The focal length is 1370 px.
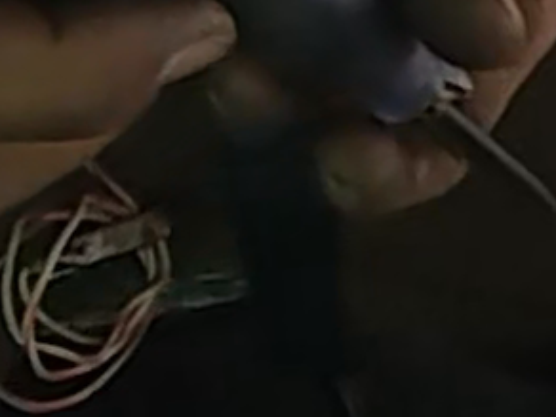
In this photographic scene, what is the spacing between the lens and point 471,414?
3.029 ft

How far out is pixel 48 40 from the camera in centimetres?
17.0

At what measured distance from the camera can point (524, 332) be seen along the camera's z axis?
496 millimetres

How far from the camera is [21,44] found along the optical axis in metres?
0.169

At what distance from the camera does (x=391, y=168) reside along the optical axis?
0.823ft

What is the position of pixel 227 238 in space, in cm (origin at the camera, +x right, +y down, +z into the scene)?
(-1.7, 1.1, 47.4)

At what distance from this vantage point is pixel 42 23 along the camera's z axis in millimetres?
170

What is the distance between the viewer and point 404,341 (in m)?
0.947

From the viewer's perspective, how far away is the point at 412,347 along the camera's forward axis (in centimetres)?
94.5

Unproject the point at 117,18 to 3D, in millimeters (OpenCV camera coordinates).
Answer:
(-20, -24, 173)

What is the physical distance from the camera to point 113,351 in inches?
15.72

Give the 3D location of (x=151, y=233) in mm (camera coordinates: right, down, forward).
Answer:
(-40, 8, 430)
